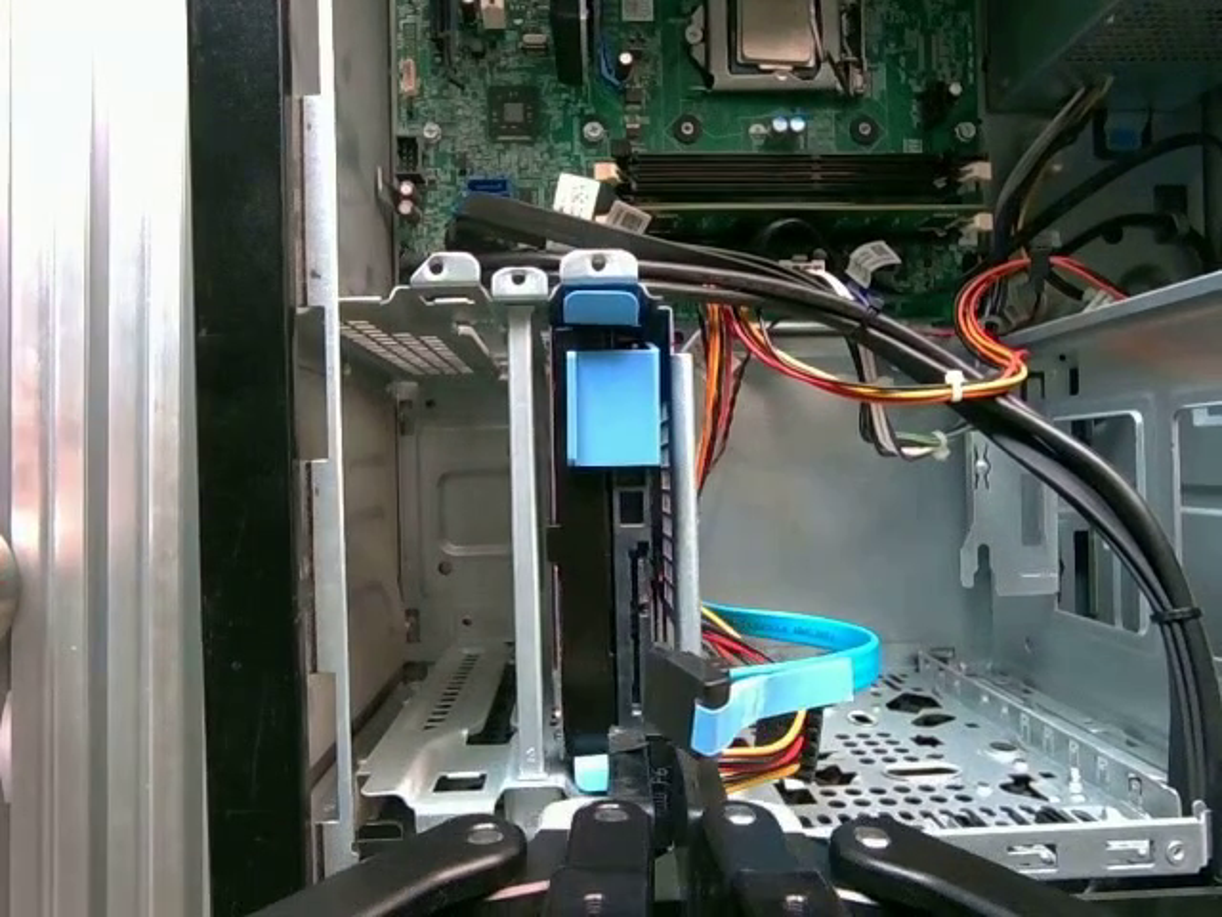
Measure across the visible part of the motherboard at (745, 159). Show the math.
Real span: about 23.3 cm
Endpoints: (396, 159), (978, 159)
Span in the image = 978 - 396 = 582 px
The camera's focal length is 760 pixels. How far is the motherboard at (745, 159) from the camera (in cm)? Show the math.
Depth = focal length * real span / span in the image = 760 * 23.3 / 582 = 30.4 cm
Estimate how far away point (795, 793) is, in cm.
20.8
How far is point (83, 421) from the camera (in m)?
0.32
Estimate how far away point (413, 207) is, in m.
0.30
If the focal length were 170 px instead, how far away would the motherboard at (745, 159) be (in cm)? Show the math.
Depth = focal length * real span / span in the image = 170 * 23.3 / 582 = 6.8 cm
